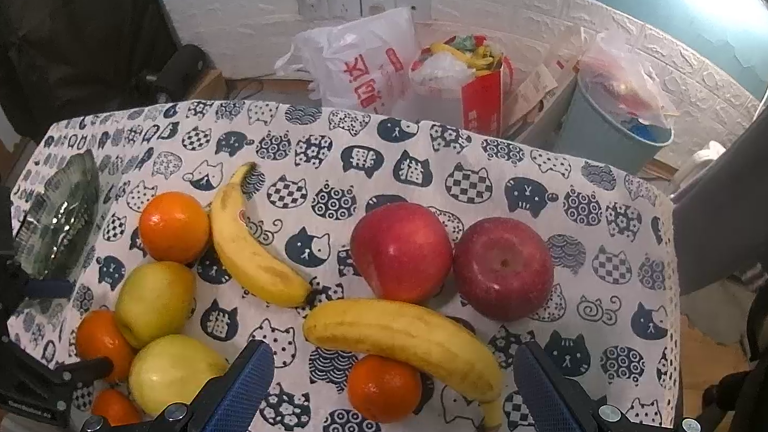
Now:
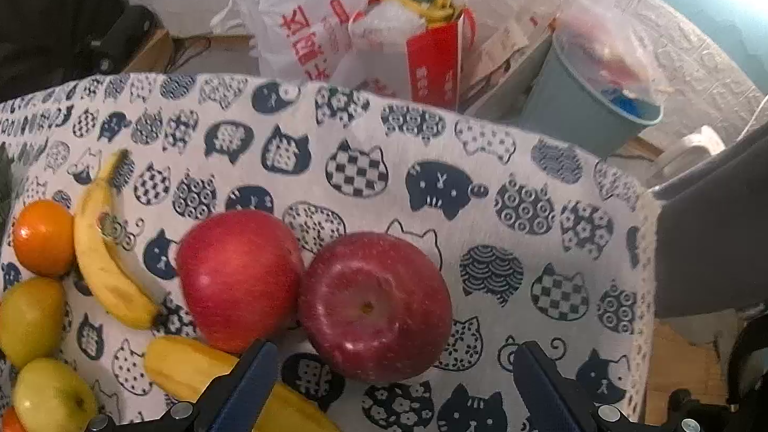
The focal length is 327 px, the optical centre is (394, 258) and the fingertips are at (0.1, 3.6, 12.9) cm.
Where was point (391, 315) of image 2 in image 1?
[523, 265]
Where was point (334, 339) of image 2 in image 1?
[486, 283]
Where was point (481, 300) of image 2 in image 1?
[560, 272]
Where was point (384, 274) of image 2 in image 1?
[517, 239]
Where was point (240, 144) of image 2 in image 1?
[373, 163]
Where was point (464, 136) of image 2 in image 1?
[538, 160]
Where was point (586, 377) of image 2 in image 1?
[638, 322]
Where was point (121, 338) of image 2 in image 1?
[260, 318]
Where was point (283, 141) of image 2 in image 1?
[412, 162]
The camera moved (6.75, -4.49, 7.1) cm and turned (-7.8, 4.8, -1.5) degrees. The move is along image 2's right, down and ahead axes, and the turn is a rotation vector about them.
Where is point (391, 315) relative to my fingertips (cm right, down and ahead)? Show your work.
Match in image 1: (523, 265)
Lens distortion: too large to triangulate
Estimated depth ≈ 13.2 cm
Right of the camera = (x - centre x) × depth / focal length = (391 - 394) × 13.2 / 327 = -0.1 cm
Down from the camera = (y - centre y) × depth / focal length = (315 - 258) × 13.2 / 327 = 2.3 cm
Offset = (right, down, depth) - fingertips = (-0.1, 2.3, 13.2) - (0.1, 3.6, 12.9) = (-0.2, -1.3, 0.3) cm
Between the fingers? maybe
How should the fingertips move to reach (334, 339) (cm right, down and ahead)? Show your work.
Match in image 1: (486, 283)
Lens distortion: small
Without the rotation = (486, 283) rotated by (7.8, -4.8, 1.5) degrees = (457, 240)
Shift in x = 457 - 334 = 123 px
Pixels from centre = 457 - 394 = 63 px
Depth = (focal length × move right - pixels from centre × move ahead) / shift = (327 × 6.75 - 63 × 7.1) / 123 = (2207.25 - 447.3) / 123 = 1759.95 / 123 = 14.3 cm
Right of the camera ≈ -2.7 cm
Down from the camera ≈ 3.7 cm
Offset = (right, down, depth) - fingertips = (-2.7, 3.7, 14.3) - (0.1, 3.6, 12.9) = (-2.8, 0.1, 1.4) cm
Between the fingers? maybe
